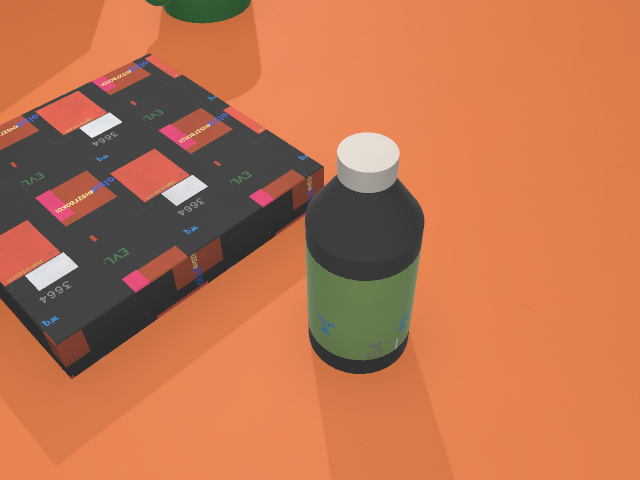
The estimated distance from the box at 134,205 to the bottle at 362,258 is 19 cm.
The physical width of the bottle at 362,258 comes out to 6 cm.
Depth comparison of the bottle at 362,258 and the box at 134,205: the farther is the box.
